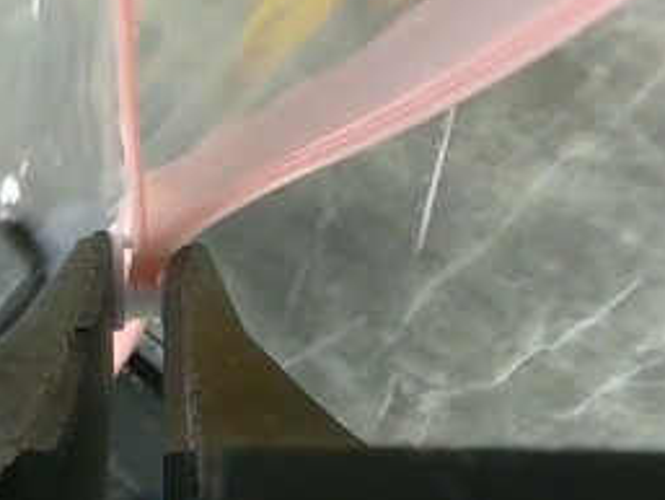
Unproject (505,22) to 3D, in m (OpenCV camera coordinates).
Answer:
(0.039, -0.052, 0.233)

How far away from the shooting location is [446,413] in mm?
295

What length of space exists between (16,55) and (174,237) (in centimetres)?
26.9

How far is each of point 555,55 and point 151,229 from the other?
119 millimetres

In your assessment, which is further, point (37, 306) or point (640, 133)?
point (640, 133)

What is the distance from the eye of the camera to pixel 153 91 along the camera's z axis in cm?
33.7

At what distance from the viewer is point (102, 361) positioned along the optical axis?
0.107 meters

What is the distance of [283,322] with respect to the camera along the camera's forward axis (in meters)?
0.332

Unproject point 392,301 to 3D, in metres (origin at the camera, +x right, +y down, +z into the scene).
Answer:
(0.016, 0.014, 0.293)

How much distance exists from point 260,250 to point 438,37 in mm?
105

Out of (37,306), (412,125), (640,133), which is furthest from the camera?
(412,125)

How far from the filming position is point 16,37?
1.252 feet

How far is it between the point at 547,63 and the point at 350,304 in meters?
0.103

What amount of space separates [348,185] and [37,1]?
151mm

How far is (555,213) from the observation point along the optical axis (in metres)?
0.246

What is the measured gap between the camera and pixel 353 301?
30.5 centimetres

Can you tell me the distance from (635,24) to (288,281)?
0.143 metres

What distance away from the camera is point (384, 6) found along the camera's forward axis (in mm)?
259

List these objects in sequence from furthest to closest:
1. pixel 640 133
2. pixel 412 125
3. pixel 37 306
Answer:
pixel 412 125 > pixel 640 133 > pixel 37 306

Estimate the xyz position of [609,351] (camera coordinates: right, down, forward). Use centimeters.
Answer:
(6.3, 2.3, 25.0)

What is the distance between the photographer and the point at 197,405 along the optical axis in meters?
0.087
